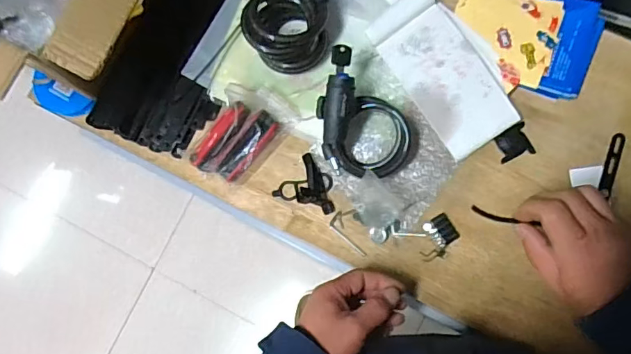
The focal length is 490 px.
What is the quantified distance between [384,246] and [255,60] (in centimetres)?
27.1

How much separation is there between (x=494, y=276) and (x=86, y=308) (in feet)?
4.251

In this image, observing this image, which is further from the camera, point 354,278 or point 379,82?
point 379,82

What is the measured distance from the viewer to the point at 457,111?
565 millimetres

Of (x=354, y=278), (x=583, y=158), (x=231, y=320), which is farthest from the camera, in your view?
(x=231, y=320)

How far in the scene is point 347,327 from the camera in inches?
17.42

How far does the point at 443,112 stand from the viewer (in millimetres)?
568

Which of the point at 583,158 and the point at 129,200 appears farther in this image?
the point at 129,200

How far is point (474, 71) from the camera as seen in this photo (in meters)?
0.560

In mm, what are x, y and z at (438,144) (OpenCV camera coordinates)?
(141, -36, 572)

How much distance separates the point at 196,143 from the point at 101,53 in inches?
5.65

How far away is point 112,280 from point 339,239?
1.109m

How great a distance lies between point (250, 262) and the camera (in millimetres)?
1439

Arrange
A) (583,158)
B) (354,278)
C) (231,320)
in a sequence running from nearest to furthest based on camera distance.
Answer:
1. (354,278)
2. (583,158)
3. (231,320)

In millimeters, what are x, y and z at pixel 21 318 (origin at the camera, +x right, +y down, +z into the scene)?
(-882, 428, 1450)

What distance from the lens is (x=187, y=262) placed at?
142.3 centimetres

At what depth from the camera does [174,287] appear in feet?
4.691

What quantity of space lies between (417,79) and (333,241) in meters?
0.208

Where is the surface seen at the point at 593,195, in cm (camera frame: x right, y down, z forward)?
(24.7, 1.7, 43.5)

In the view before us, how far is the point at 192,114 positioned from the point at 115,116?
91 millimetres

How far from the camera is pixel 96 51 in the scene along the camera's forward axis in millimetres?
512

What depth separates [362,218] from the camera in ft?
1.850

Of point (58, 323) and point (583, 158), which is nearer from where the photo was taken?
point (583, 158)
